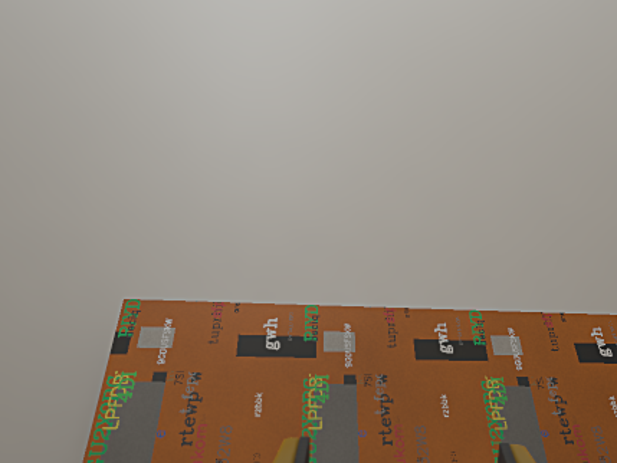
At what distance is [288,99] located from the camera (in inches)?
11.40

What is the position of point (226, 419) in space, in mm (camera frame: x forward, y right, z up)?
(178, -25, -58)

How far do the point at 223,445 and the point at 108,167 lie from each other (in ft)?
0.449

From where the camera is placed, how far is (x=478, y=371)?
0.628 feet

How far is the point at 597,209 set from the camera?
25.9 centimetres

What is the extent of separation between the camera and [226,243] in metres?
0.234

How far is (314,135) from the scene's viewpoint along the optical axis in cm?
27.5

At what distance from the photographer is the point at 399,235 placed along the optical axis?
242 mm

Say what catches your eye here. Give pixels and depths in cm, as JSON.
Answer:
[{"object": "book", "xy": [373, 457], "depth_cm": 17.3}]

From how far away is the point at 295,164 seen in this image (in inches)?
10.35

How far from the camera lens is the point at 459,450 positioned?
17.5 cm

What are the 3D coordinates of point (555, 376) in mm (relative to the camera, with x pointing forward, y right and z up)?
(192, 88, -51)
